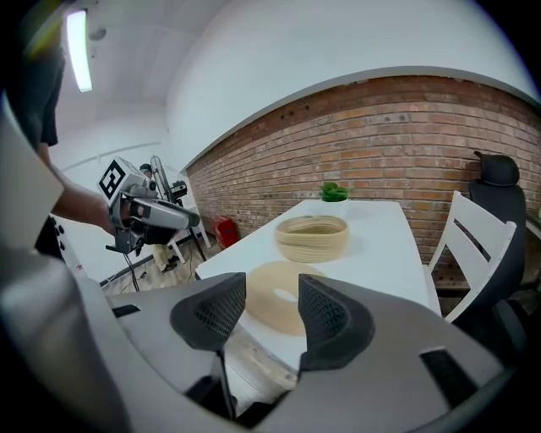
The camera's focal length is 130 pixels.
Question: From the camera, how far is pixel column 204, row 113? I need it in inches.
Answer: 44.4in

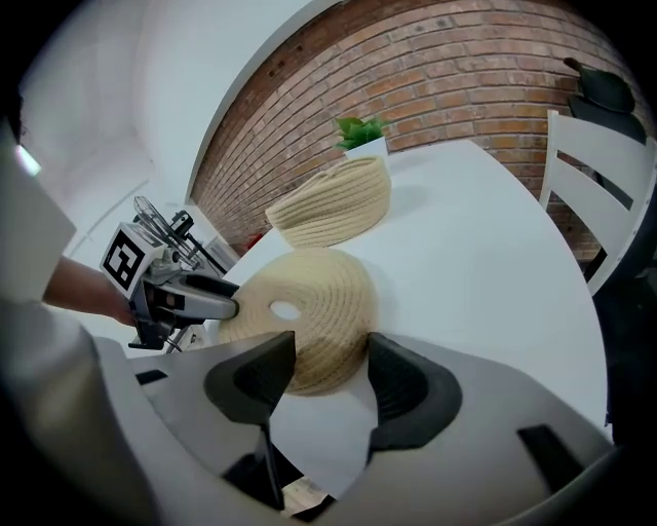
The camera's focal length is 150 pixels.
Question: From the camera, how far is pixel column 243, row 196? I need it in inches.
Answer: 50.6in

